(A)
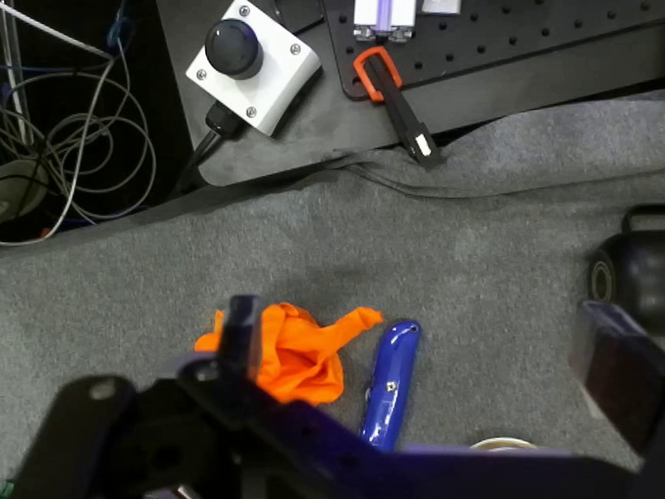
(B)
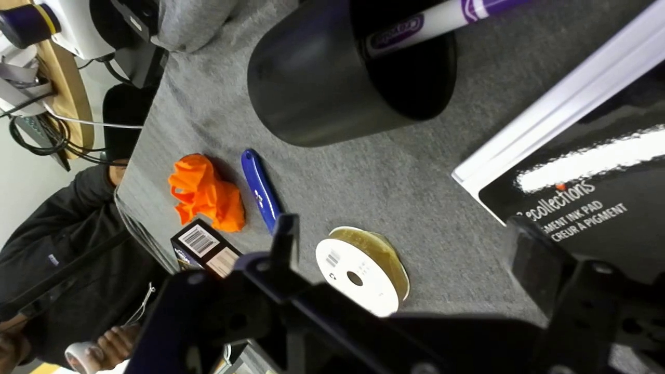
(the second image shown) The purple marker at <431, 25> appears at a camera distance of 19.7 cm.
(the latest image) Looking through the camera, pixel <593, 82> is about 17.5 cm away.
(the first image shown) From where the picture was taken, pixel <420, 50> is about 49.2 cm away.
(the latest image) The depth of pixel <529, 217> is 23.2 cm.
